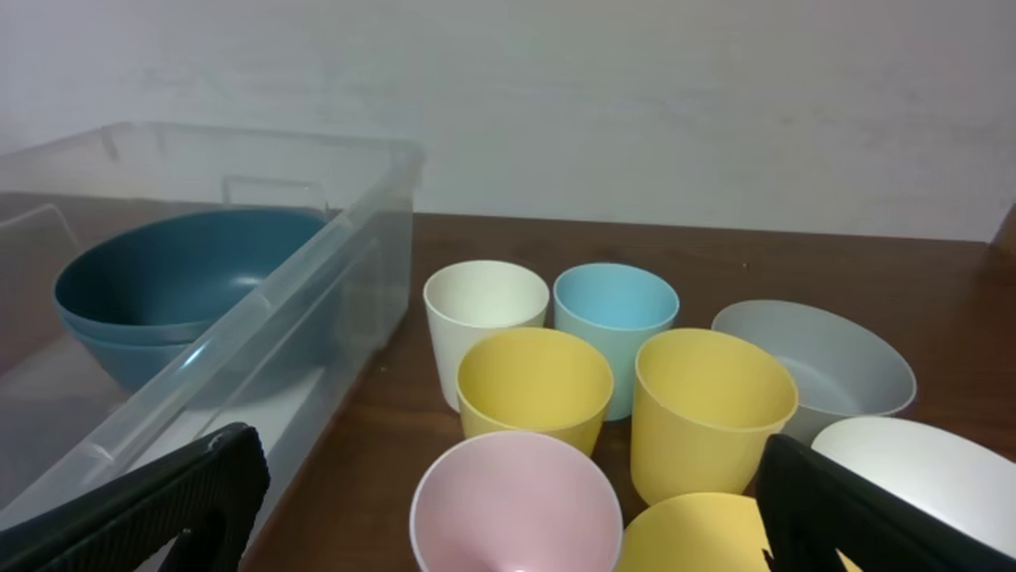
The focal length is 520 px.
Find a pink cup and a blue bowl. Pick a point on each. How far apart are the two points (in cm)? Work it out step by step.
Pink cup: pixel (516, 509), depth ≈ 23.0 cm
Blue bowl: pixel (146, 291), depth ≈ 36.0 cm
Gap across the image ≈ 27.4 cm
Depth gap = 36.0 - 23.0 = 13.0 cm
Straight-line distance = sqrt(gap across the image^2 + depth gap^2) = sqrt(27.4^2 + 13.0^2) = 30.3 cm
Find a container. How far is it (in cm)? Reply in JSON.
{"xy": [354, 173], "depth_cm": 41.0}
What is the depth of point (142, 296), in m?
0.357
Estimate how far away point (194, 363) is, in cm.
16.4
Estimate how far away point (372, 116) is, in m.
0.563
